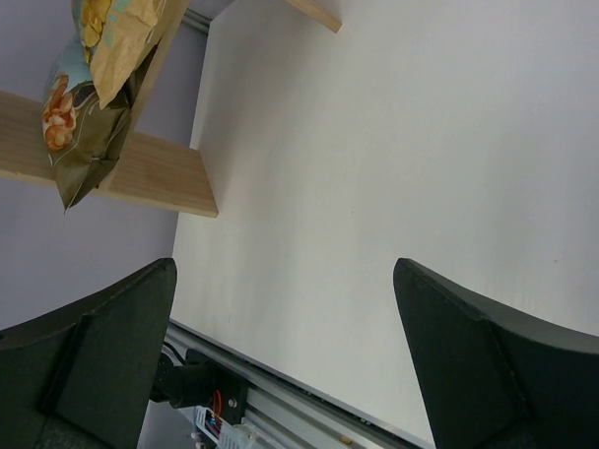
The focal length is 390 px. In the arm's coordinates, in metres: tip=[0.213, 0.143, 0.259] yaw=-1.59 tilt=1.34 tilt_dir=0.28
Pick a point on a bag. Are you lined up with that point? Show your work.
Bag: at (116, 10)
Where the gripper would land, going straight down: (536, 304)
Error right in the picture ≈ -0.263 m
Error up in the picture ≈ 0.332 m
Picture right, in the arm's axes = (cos(yaw), sin(yaw)) = (cos(-1.59), sin(-1.59)) = (-0.019, -1.000)
Picture up, in the arm's axes = (-sin(yaw), cos(yaw)) = (1.000, -0.019)
Move = error right · picture right + error up · picture up = -0.263 · (-0.019, -1.000) + 0.332 · (1.000, -0.019) = (0.337, 0.257) m
Target = tip + move = (0.213, 0.143) + (0.337, 0.257) = (0.550, 0.400) m
Length of the move = √(0.337² + 0.257²) = 0.424 m
Lined up (within 0.02 m)? 0.424 ≥ 0.02, so no
